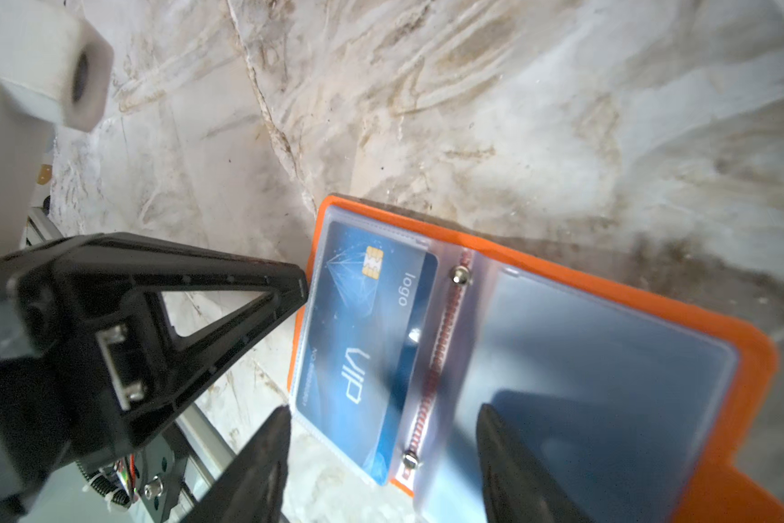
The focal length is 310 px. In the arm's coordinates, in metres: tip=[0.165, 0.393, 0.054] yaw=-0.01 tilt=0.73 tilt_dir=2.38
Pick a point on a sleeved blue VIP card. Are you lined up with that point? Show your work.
Sleeved blue VIP card: at (364, 337)
Spot straight below the gripper: (410, 396)
Gap right in the picture ≈ -0.020 m
Gap up in the picture ≈ 0.018 m
Picture right, in the arm's axes = (cos(yaw), sin(yaw)) = (cos(-0.01), sin(-0.01)) = (1.000, -0.010)
Picture up, in the arm's axes = (-sin(yaw), cos(yaw)) = (0.010, 1.000)
Move = gap right × picture right + gap up × picture up = -0.020 × (1.000, -0.010) + 0.018 × (0.010, 1.000) = (-0.020, 0.018) m
Target = tip + move = (0.165, 0.393) + (-0.020, 0.018) = (0.145, 0.411) m
Distance to move = √((-0.020)² + 0.018²) = 0.027 m
Lined up (within 0.02 m)? 0.027 ≥ 0.02, so no
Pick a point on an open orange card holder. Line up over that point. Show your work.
Open orange card holder: at (615, 294)
Spot straight below the gripper: (410, 396)
Gap right in the picture ≈ 0.060 m
Gap up in the picture ≈ 0.039 m
Picture right, in the arm's axes = (cos(yaw), sin(yaw)) = (cos(-0.01), sin(-0.01)) = (1.000, -0.010)
Picture up, in the arm's axes = (-sin(yaw), cos(yaw)) = (0.010, 1.000)
Move = gap right × picture right + gap up × picture up = 0.060 × (1.000, -0.010) + 0.039 × (0.010, 1.000) = (0.060, 0.038) m
Target = tip + move = (0.165, 0.393) + (0.060, 0.038) = (0.225, 0.431) m
Distance to move = √(0.060² + 0.038²) = 0.071 m
Lined up already (within 0.02 m)? 0.071 ≥ 0.02, so no
